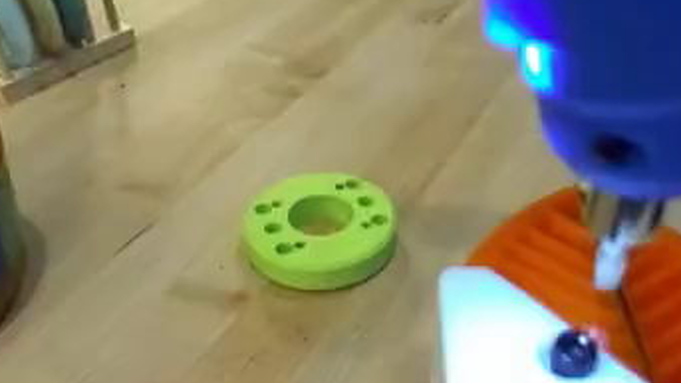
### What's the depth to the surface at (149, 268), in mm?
420 mm

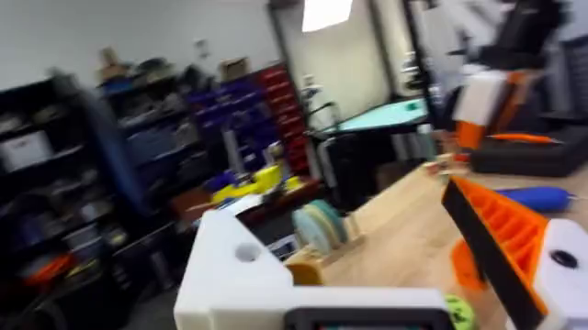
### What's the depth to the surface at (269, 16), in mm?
4327 mm

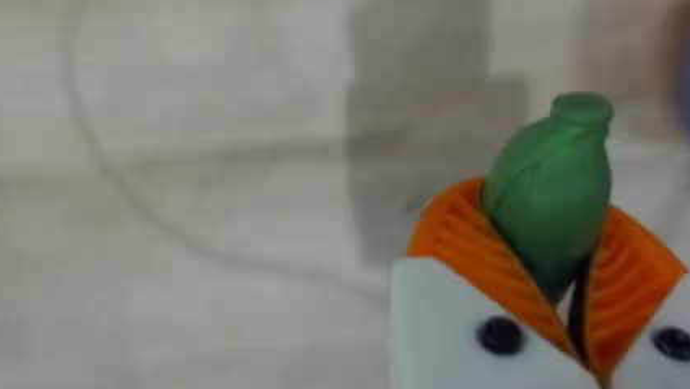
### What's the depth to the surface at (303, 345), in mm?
401 mm

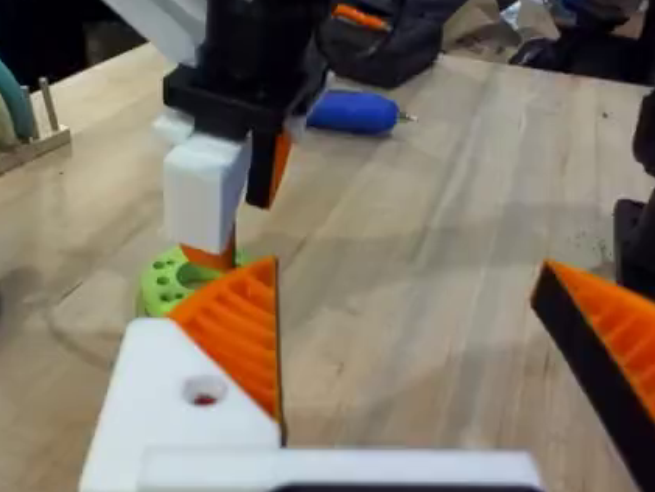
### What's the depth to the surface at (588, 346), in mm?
174 mm

